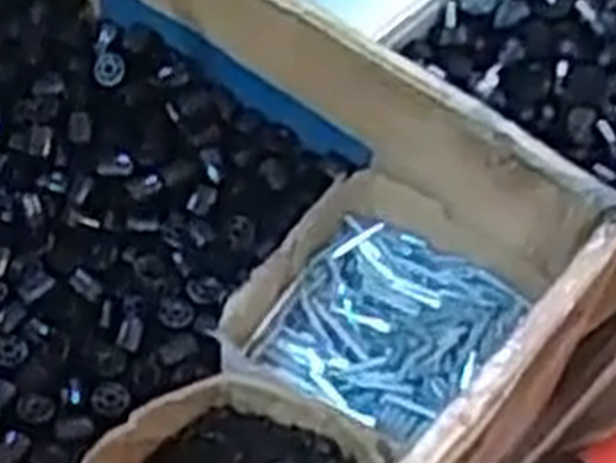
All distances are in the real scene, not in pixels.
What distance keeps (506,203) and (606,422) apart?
18.8 centimetres

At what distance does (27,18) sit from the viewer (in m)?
0.965

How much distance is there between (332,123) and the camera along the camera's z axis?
0.868 meters

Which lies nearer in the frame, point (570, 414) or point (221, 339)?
point (221, 339)

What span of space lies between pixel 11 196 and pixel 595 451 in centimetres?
38.7

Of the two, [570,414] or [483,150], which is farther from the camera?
[570,414]

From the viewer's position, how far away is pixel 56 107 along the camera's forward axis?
2.974 feet

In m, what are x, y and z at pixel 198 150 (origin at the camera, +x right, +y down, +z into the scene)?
(-0.069, -0.051, 0.895)

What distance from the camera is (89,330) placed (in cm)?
84.2

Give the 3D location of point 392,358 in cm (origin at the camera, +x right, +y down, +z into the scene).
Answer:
(4.9, 7.4, 83.4)

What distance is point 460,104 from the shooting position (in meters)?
0.778

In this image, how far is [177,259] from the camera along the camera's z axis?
0.864 meters

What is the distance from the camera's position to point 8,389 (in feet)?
2.618

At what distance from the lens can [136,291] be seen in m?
0.856

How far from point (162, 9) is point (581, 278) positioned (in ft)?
1.157

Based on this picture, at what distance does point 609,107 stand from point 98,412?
409 mm

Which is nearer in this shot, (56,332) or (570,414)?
(56,332)

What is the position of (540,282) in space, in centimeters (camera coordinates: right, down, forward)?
(13.2, 2.9, 82.8)

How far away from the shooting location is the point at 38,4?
967 mm

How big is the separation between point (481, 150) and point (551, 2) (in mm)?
277

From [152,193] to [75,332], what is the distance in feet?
0.325
